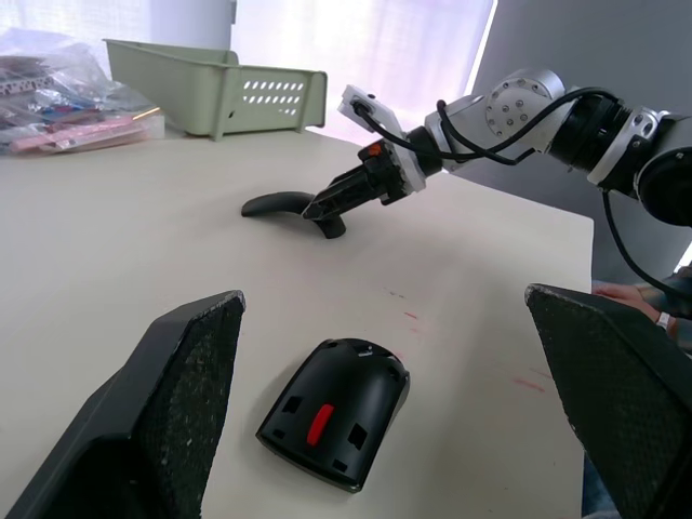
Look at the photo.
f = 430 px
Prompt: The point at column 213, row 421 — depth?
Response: About 8.1 centimeters.

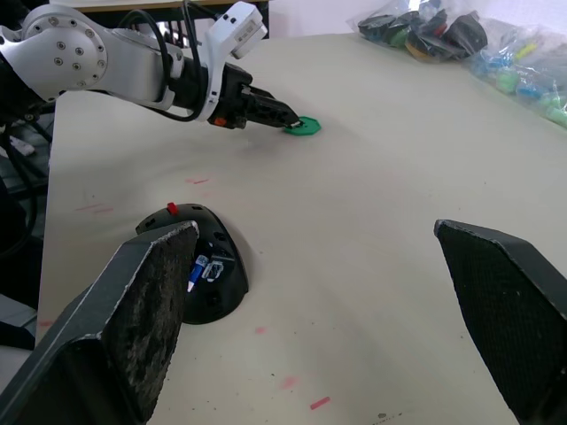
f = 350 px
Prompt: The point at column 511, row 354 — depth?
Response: About 6.9 centimeters.

